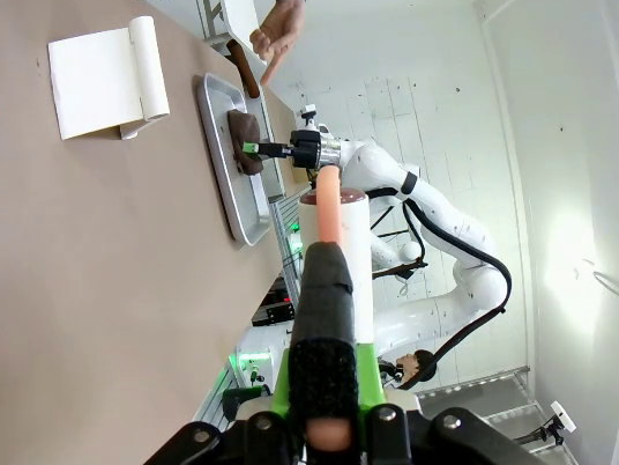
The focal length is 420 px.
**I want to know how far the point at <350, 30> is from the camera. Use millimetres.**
Maybe 3836 mm.

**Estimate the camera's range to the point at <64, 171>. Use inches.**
The depth is 13.6 in.

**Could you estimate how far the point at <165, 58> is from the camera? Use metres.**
Depth: 0.631 m.

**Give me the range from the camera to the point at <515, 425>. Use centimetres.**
342.5 cm from the camera.

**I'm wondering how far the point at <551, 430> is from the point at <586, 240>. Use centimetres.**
Just about 245.3 cm.

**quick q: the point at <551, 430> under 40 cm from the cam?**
No

